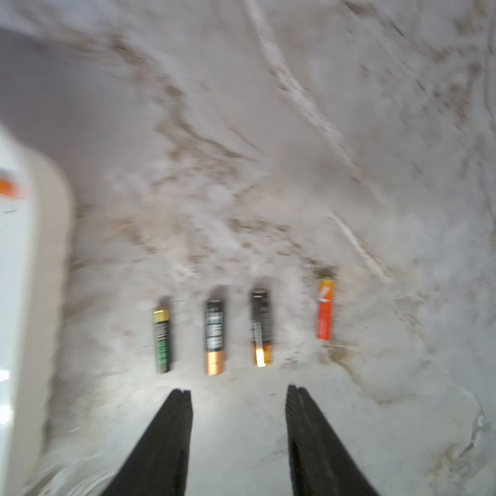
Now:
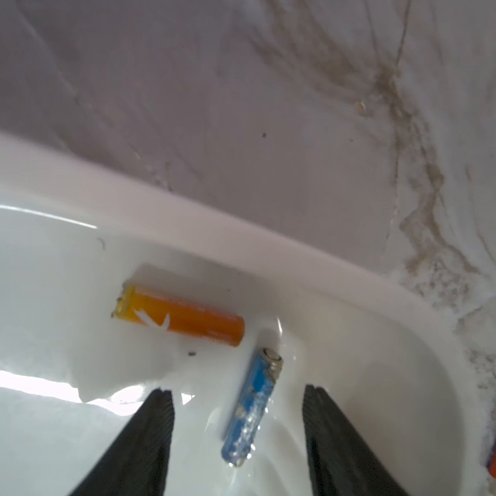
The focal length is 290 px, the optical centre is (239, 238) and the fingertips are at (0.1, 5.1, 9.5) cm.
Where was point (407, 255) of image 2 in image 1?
[167, 148]
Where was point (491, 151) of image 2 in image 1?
[222, 68]
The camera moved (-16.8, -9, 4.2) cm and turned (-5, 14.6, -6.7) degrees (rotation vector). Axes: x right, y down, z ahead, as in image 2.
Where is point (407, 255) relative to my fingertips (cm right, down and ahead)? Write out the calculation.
Same point in image 1: (167, 148)
Lens distortion: small
Without the rotation = (167, 148) rotated by (5, -14.6, 6.7) degrees = (92, 95)
Parallax in x = 92 - 407 = -315 px
Pixels from centre = 92 - 239 = -147 px
Depth = (focal length × move right - pixels from centre × move ahead) / parallax = (290 × (-16.8) - (-147) × 4.2) / (-315) = (-4872 - (-617.4)) / (-315) = -4254.6 / (-315) = 13.5 cm
Right of the camera = (x - centre x) × depth / focal length = (407 - 239) × 13.5 / 290 = 7.8 cm
Down from the camera = (y - centre y) × depth / focal length = (255 - 238) × 13.5 / 290 = 0.8 cm
Offset = (right, down, depth) - fingertips = (7.8, 0.8, 13.5) - (0.1, 5.1, 9.5) = (7.7, -4.3, 4.0) cm
Between the fingers? no
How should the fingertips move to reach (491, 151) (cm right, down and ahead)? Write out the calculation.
Same point in image 1: (222, 68)
Lens distortion: small
Without the rotation = (222, 68) rotated by (5, -14.6, 6.7) degrees = (166, 18)
Parallax in x = 166 - 491 = -325 px
Pixels from centre = 166 - 239 = -73 px
Depth = (focal length × move right - pixels from centre × move ahead) / parallax = (290 × (-16.8) - (-73) × 4.2) / (-325) = (-4872 - (-306.6)) / (-325) = -4565.4 / (-325) = 14.0 cm
Right of the camera ≈ 12.2 cm
Down from the camera ≈ -3.9 cm
Offset = (right, down, depth) - fingertips = (12.2, -3.9, 14.0) - (0.1, 5.1, 9.5) = (12.1, -9.0, 4.5) cm
Between the fingers? no
